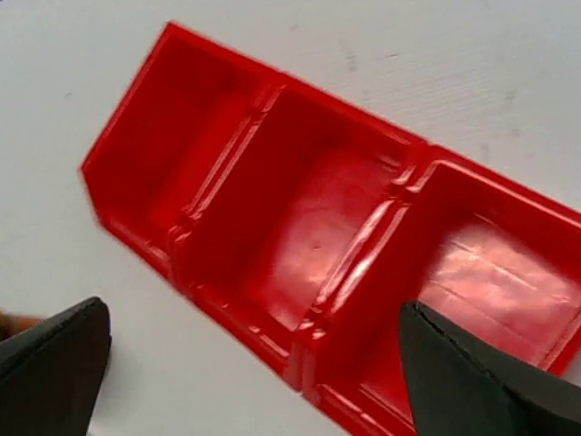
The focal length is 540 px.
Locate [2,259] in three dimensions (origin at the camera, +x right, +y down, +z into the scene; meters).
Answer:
(-0.308, 0.043, 0.558)

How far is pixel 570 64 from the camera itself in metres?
0.371

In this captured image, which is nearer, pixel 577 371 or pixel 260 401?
pixel 577 371

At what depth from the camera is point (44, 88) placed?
1.950 ft

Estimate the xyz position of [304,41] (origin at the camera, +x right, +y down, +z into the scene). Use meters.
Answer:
(0.011, -0.150, 0.466)

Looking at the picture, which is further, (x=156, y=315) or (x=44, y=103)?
(x=44, y=103)

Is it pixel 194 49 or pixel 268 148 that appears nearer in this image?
pixel 268 148

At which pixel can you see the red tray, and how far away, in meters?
[311,208], 0.421 meters

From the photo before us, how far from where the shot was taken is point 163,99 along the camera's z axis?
1.457 ft

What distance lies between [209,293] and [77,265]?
0.617 ft

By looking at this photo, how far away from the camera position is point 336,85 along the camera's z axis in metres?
0.442

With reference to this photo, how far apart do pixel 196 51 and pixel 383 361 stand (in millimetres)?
269

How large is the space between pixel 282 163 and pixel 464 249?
14.4cm

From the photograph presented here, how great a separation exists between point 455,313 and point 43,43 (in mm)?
542

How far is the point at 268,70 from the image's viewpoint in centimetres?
37.6

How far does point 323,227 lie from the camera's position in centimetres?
41.2

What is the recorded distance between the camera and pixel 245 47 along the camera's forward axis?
490mm

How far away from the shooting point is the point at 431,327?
0.119 meters
